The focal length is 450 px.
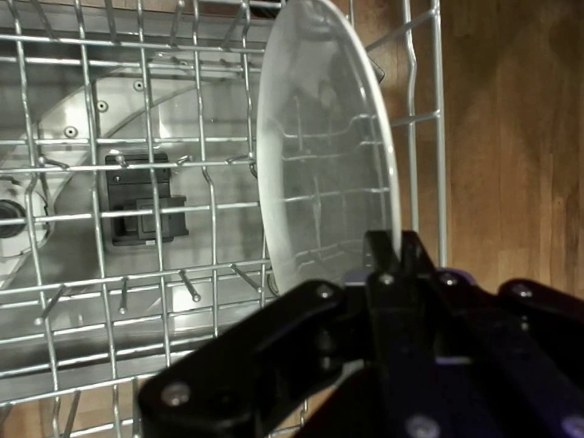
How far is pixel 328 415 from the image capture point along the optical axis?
82 millimetres

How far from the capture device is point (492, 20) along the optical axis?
1095mm

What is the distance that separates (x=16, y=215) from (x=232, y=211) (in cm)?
15.7

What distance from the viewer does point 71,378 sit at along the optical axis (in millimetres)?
357

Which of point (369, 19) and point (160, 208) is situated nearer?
point (160, 208)

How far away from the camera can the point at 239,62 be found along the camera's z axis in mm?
390

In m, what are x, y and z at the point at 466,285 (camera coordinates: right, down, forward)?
(0.049, 0.019, 0.123)

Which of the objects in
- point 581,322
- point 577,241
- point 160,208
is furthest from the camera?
point 577,241

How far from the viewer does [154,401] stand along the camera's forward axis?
84 millimetres

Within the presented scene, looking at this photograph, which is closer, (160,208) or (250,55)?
(160,208)

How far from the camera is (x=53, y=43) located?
337 mm

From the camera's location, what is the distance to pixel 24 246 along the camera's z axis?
1.150ft

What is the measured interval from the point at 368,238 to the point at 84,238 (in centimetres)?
28.1

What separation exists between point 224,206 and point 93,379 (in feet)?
0.569

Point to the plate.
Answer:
[323, 152]

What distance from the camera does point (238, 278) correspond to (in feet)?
1.292

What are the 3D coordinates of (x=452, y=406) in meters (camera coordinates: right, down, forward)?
(0.029, 0.033, 0.078)
